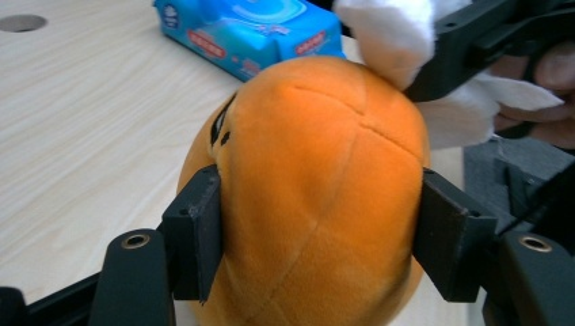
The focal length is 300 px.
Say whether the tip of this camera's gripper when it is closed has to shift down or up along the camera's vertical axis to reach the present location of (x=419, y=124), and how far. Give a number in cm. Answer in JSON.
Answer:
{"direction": "up", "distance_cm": 1.9}

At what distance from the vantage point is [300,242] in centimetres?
7.3

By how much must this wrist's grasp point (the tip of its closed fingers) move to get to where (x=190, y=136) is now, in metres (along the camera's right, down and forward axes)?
(-0.094, -0.031, 0.144)

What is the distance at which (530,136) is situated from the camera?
0.191 m

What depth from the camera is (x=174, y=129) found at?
0.854 ft

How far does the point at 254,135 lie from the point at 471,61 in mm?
73

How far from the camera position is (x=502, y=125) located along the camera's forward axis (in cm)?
17.4

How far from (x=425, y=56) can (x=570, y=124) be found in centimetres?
15.6

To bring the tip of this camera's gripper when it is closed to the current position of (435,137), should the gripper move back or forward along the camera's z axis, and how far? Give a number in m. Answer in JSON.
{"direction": "forward", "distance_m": 0.029}

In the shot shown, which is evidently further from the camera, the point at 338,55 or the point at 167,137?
the point at 338,55

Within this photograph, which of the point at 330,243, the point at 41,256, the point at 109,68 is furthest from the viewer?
the point at 109,68

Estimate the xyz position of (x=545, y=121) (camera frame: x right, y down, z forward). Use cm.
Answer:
(15.6, -2.5, 17.6)

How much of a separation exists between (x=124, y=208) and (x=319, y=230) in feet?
0.582

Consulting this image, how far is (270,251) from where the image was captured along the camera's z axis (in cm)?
7.5

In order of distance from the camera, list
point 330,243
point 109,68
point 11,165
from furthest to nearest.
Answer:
point 109,68 > point 11,165 > point 330,243

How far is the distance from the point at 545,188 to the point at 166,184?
138.2 cm

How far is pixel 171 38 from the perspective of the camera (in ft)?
1.208

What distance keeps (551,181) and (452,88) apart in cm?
135.0

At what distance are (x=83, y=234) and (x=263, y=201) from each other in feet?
0.553

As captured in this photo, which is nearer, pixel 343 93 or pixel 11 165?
pixel 343 93

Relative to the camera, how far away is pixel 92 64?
1.012 ft

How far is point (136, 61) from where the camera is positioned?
1.058 ft

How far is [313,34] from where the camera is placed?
30.1 centimetres

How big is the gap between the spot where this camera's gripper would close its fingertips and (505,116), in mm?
130

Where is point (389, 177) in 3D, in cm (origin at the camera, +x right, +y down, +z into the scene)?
(2.7, 0.4, 7.6)

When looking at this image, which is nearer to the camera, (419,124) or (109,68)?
(419,124)

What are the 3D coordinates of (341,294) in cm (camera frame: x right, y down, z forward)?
(1.3, 3.2, 7.2)
